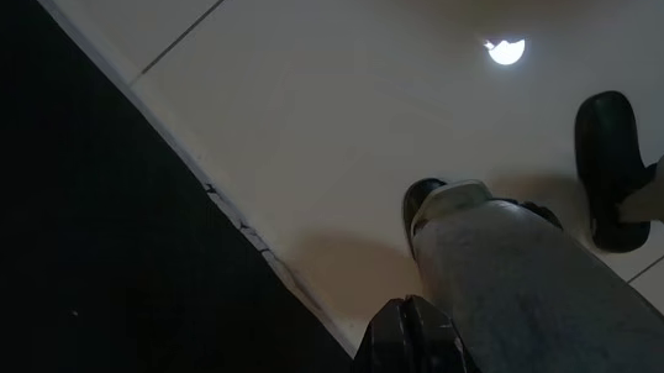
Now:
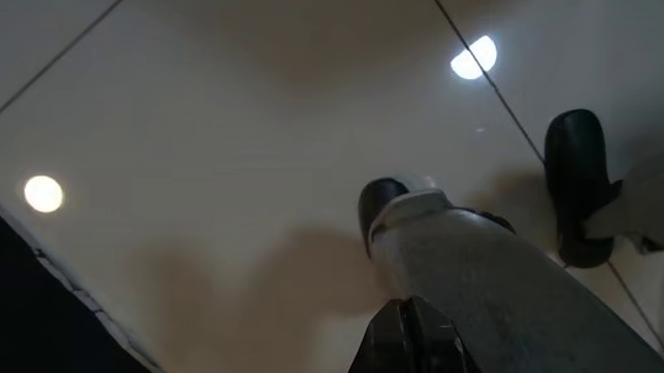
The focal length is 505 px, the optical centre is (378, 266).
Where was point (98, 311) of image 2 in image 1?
[264, 251]
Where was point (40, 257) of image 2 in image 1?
[210, 192]
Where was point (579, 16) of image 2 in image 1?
out of view
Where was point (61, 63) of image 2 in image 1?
out of view
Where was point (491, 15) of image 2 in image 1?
out of view
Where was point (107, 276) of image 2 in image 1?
[277, 211]
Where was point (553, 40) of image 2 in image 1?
out of view
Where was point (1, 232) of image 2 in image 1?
[175, 166]
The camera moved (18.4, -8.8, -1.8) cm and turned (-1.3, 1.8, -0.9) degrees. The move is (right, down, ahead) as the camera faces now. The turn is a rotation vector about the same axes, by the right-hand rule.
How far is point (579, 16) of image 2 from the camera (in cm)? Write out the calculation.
In image 1: out of view, so can't triangulate
Estimated depth ≈ 55.5 cm
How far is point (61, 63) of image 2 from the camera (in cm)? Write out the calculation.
In image 1: out of view, so can't triangulate
Estimated depth ≈ 53.8 cm
